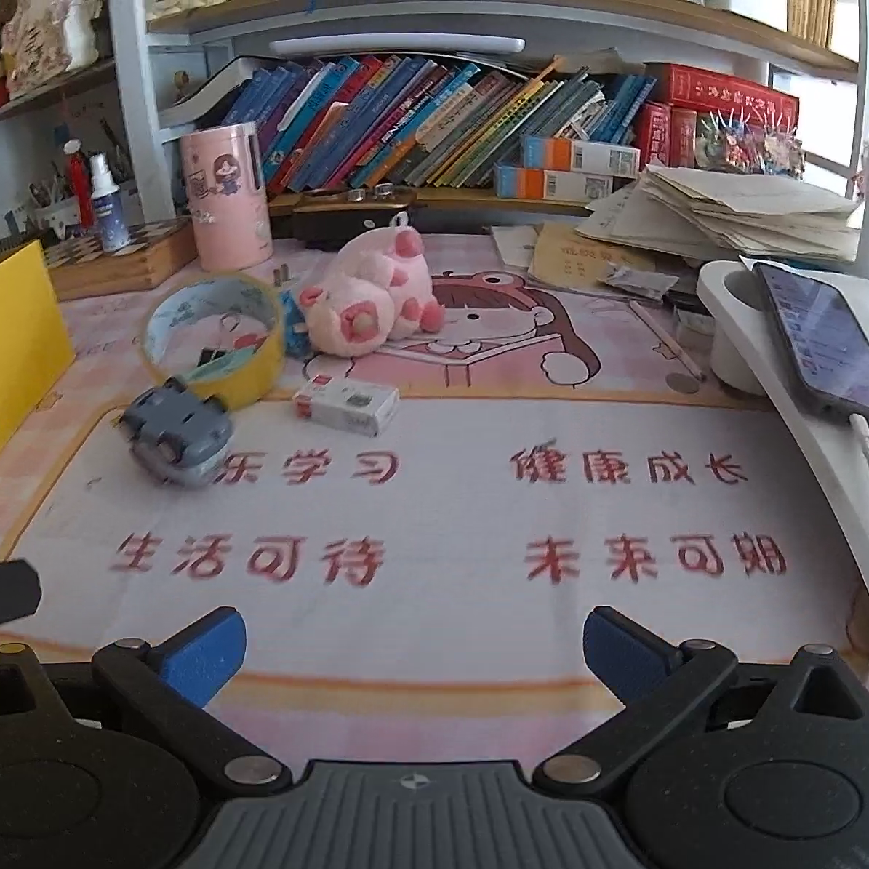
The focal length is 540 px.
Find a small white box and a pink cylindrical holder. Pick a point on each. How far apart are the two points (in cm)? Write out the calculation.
Small white box: pixel (346, 409), depth ≈ 30.3 cm
Pink cylindrical holder: pixel (228, 197), depth ≈ 48.7 cm
Gap across the image ≈ 29.8 cm
Depth gap = 48.7 - 30.3 = 18.4 cm
Total distance = sqrt(gap across the image^2 + depth gap^2) = sqrt(29.8^2 + 18.4^2) = 35.0 cm
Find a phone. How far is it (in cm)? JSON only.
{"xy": [825, 346], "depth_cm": 23.9}
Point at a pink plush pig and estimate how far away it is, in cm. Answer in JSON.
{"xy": [370, 302], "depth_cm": 34.7}
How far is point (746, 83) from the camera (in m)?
0.484
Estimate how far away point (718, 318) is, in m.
0.301
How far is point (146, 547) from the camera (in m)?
0.248
